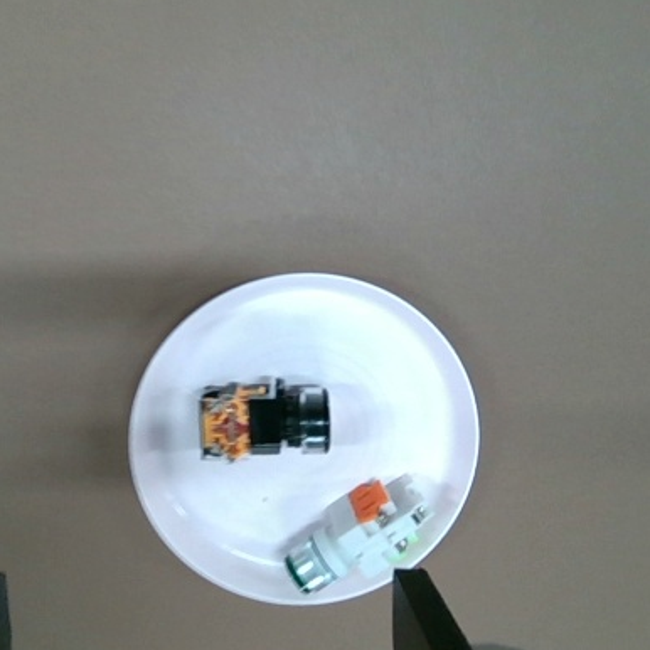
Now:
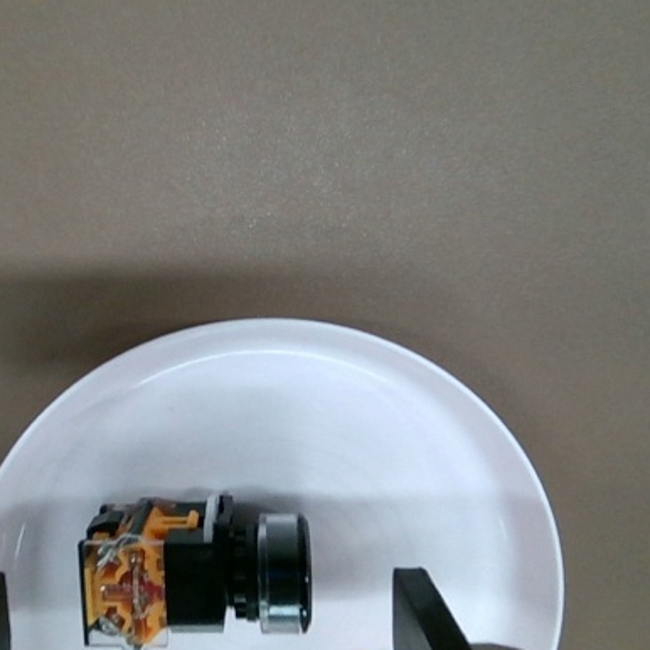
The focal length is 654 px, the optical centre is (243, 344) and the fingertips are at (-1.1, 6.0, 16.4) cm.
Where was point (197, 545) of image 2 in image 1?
[267, 400]
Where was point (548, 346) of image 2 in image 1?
[473, 289]
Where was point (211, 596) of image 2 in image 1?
[274, 432]
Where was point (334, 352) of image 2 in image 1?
[344, 293]
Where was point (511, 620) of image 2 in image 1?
[449, 455]
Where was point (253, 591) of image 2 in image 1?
[297, 430]
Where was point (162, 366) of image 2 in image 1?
[241, 303]
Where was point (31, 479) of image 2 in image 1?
[165, 372]
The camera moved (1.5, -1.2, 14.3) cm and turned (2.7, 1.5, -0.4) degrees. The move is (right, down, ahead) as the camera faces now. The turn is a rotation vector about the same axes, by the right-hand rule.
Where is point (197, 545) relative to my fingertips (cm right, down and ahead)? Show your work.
In image 1: (267, 400)
Lens distortion: small
With the camera's turn undone = (267, 400) rotated by (-2.7, -1.5, 0.4) degrees = (249, 431)
Disparity in y = 431 - 545 = -114 px
Pixels from centre = 431 - 344 = 87 px
Depth = (focal length * move down - pixels from centre * move ahead) / disparity = (654 * (-1.2) - 87 * 14.3) / (-114) = (-784.8 - 1244.1) / (-114) = -2028.9 / (-114) = 17.8 cm
Right of the camera = (x - centre x) * depth / focal length = (197 - 243) * 17.8 / 654 = -1.3 cm
Down from the camera = (y - centre y) * depth / focal length = (545 - 344) * 17.8 / 654 = 5.5 cm
Offset = (right, down, depth) - fingertips = (-1.3, 5.5, 17.8) - (-1.1, 6.0, 16.4) = (-0.2, -0.5, 1.4) cm
Between the fingers? maybe
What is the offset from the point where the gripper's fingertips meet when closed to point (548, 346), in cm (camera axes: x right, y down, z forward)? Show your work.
In image 1: (473, 289)
Lens distortion: small
With the camera's turn undone = (473, 289) rotated by (-2.7, -1.5, 0.4) degrees = (454, 322)
Disparity in x = 454 - 548 = -94 px
Pixels from centre = 454 - 243 = 211 px
Depth = (focal length * move right - pixels from centre * move ahead) / disparity = (654 * 1.5 - 211 * 14.3) / (-94) = (981 - 3017.3) / (-94) = -2036.3 / (-94) = 21.7 cm
Right of the camera = (x - centre x) * depth / focal length = (548 - 243) * 21.7 / 654 = 10.1 cm
Down from the camera = (y - centre y) * depth / focal length = (346 - 344) * 21.7 / 654 = 0.1 cm
Offset = (right, down, depth) - fingertips = (10.1, 0.1, 21.7) - (-1.1, 6.0, 16.4) = (11.2, -5.9, 5.3) cm
Between the fingers? no
